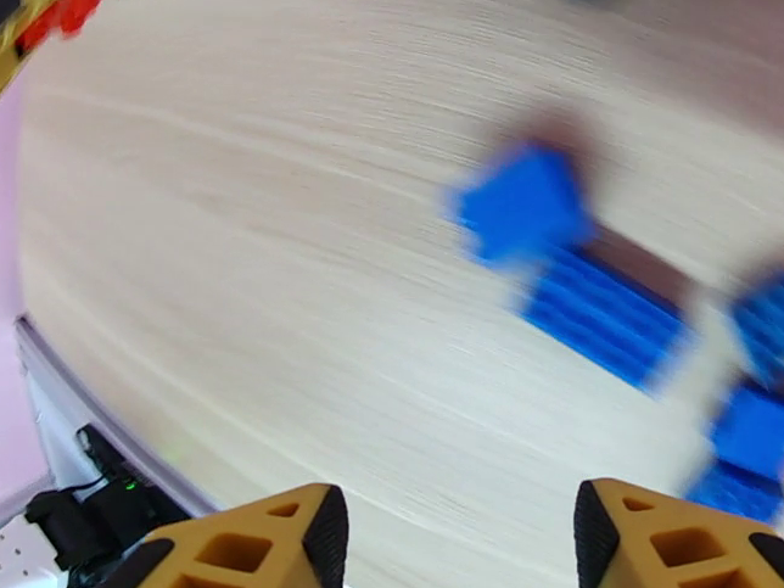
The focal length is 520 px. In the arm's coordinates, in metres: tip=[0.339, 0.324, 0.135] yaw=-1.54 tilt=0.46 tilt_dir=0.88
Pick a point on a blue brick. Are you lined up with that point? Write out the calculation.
Blue brick: pixel (594, 311)
Where the gripper would land: (559, 336)
Offset right in the image ≈ 0.013 m
Offset up in the image ≈ 0.011 m
Image right, in the arm's axes = (cos(yaw), sin(yaw)) = (cos(-1.54), sin(-1.54)) = (0.031, -1.000)
Image up, in the arm's axes = (-sin(yaw), cos(yaw)) = (1.000, 0.031)
Move = offset right × image right + offset up × image up = 0.013 × (0.031, -1.000) + 0.011 × (1.000, 0.031) = (0.011, -0.013) m
Goal = tip + move = (0.339, 0.324) + (0.011, -0.013) = (0.350, 0.311) m
Distance to move = √(0.011² + (-0.013)²) = 0.017 m
Lined up (within 0.02 m)? 0.017 < 0.02, so yes
